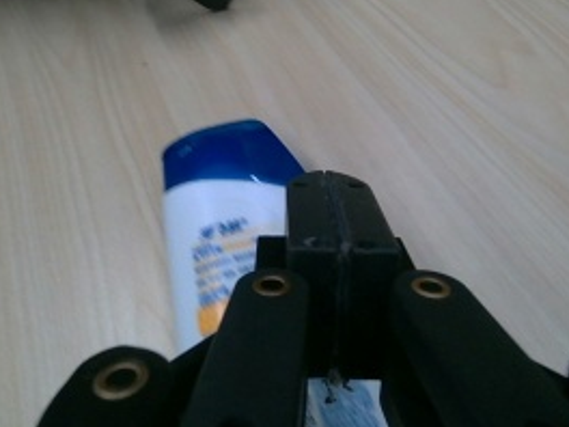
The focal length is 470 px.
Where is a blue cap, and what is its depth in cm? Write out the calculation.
Location: (236, 149)
Opposite edges: (162, 155), (289, 151)
Span in the image = √((289 - 162)² + (155 - 151)²) = 127 px
True span ≈ 4.6 cm
Distance = focal length · true span / span in the image = 470 · 4.6 / 127 = 17.0 cm
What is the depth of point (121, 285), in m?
0.174
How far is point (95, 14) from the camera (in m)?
0.268
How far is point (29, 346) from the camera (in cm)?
16.7
